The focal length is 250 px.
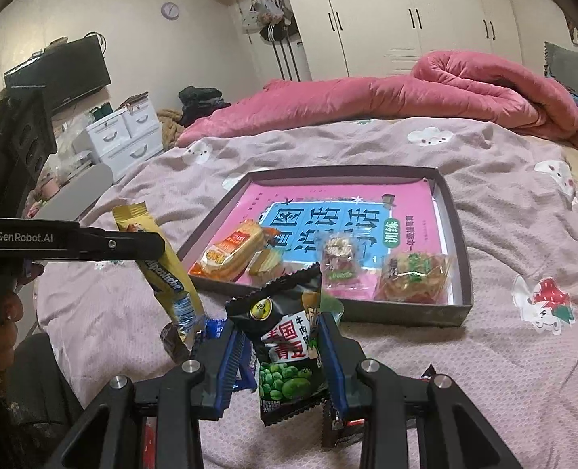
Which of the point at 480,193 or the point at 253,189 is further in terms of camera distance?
the point at 253,189

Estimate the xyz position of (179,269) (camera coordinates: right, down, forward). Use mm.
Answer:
(-78, 25, 165)

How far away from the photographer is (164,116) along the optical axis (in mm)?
1542

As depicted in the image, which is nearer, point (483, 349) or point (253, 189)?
point (483, 349)

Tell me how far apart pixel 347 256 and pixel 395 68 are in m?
2.612

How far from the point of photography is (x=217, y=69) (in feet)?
7.652

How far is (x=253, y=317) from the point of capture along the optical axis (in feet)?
0.328

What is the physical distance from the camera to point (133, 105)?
1223 mm

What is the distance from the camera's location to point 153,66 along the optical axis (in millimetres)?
1593

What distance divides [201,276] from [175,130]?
5.441 ft

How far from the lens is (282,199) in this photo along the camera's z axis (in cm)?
36.7

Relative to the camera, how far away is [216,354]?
0.081 metres

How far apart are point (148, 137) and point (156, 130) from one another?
92 millimetres

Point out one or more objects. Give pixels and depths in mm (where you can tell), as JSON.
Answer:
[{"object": "TV", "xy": [62, 74]}, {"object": "black green-pea packet", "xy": [286, 344], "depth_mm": 96}, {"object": "tray", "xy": [460, 263], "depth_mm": 184}]

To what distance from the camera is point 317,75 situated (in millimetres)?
2248

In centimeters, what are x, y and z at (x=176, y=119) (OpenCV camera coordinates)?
(-85.2, -90.6, 163.1)

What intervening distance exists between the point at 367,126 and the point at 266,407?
543 mm

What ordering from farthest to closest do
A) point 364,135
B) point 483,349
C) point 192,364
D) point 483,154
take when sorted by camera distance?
point 364,135
point 483,154
point 483,349
point 192,364
